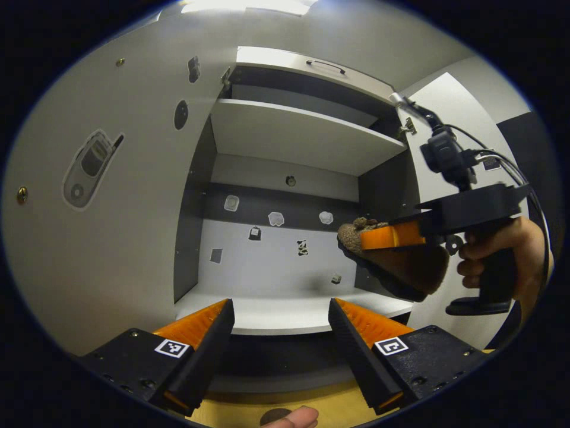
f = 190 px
<question>is point column 175, row 186 more distant from the lens than point column 227, row 122
True or false?</question>
<answer>False.</answer>
<question>depth of point column 126, row 200</question>
<answer>10.4 cm.</answer>
<question>So how far away from us is point column 329, row 96 in this picture?</question>
<answer>40.3 cm.</answer>
